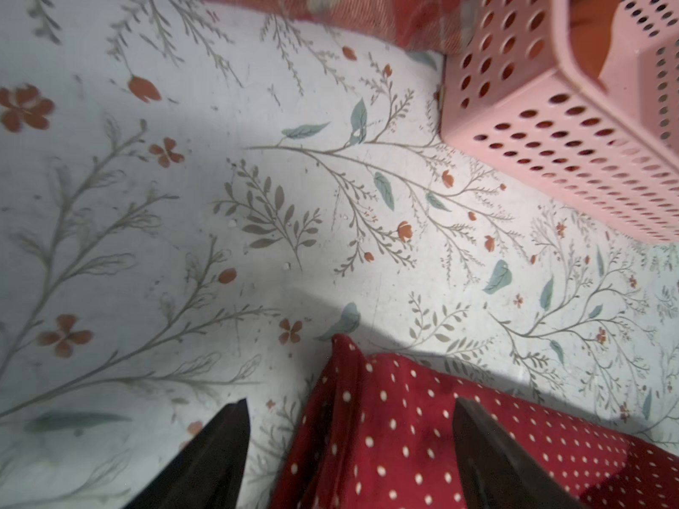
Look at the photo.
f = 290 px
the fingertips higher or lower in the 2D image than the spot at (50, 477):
Higher
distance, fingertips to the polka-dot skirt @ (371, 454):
3 centimeters
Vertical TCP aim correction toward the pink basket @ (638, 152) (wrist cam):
Up
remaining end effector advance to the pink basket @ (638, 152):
12 centimeters
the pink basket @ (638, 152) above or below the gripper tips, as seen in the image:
Above
